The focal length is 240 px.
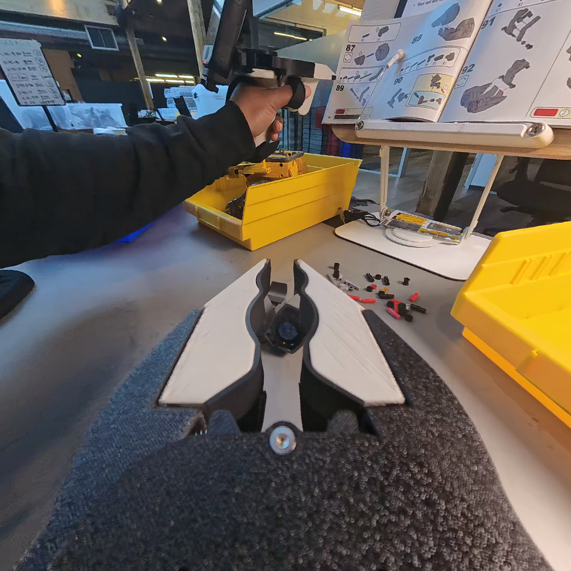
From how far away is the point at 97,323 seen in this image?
10.24 inches

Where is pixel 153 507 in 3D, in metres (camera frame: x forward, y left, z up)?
(0.042, 0.023, -0.039)

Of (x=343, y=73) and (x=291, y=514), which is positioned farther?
(x=343, y=73)

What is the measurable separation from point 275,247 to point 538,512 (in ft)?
1.189

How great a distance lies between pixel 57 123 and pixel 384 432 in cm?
317.2

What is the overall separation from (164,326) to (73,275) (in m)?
0.202

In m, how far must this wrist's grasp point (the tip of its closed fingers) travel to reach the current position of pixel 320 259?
0.219

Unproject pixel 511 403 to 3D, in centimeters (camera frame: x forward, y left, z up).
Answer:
(18.2, -17.2, -9.0)

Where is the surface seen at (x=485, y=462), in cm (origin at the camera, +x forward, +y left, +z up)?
(5.2, -4.4, -3.9)

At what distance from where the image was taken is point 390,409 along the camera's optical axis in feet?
0.203

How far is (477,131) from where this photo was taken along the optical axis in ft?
0.827

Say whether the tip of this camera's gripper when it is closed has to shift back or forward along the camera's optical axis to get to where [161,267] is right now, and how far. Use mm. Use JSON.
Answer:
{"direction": "forward", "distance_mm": 200}

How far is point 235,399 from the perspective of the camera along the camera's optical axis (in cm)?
6.8

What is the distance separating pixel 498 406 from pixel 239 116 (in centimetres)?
39.9

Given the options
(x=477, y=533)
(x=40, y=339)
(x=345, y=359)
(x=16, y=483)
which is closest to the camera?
(x=477, y=533)

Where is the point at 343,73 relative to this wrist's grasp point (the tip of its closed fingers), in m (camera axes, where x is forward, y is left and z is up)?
(0.210, -0.087, 0.307)

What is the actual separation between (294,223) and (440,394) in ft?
1.266

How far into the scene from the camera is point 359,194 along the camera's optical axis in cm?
299.5

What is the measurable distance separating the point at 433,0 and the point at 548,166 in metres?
2.037

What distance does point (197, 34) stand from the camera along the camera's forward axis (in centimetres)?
397.9

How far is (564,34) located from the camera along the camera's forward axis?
0.719 feet

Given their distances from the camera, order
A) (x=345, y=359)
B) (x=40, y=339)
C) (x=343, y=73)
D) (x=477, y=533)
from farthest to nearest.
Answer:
(x=343, y=73) → (x=40, y=339) → (x=345, y=359) → (x=477, y=533)

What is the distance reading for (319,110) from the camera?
448.5 centimetres

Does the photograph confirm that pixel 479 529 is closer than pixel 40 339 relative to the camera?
Yes

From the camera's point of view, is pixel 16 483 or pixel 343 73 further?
pixel 343 73

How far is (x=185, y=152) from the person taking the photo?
0.294 metres

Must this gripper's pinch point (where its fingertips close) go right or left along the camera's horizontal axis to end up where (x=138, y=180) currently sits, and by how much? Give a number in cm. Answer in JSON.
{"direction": "left", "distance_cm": 16.7}
